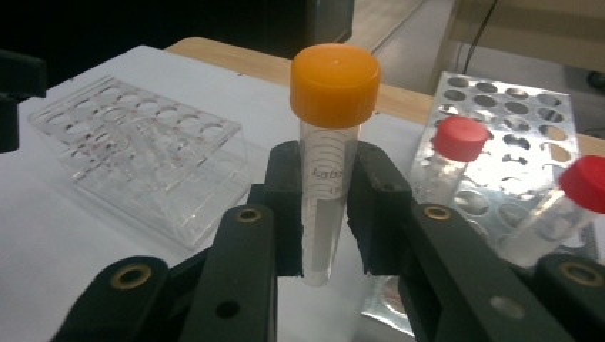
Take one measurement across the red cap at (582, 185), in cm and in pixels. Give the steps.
True span ≈ 1.9 cm
Edges: (582, 157), (582, 205)
Apparent span = 205 - 157 = 48 px
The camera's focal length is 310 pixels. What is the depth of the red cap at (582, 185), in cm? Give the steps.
Distance = focal length * true span / apparent span = 310 * 1.9 / 48 = 12.3 cm
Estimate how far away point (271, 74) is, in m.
0.47
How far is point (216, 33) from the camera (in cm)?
127.3
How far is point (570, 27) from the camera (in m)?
1.12
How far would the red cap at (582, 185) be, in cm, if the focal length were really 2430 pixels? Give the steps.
Distance = focal length * true span / apparent span = 2430 * 1.9 / 48 = 96.2 cm
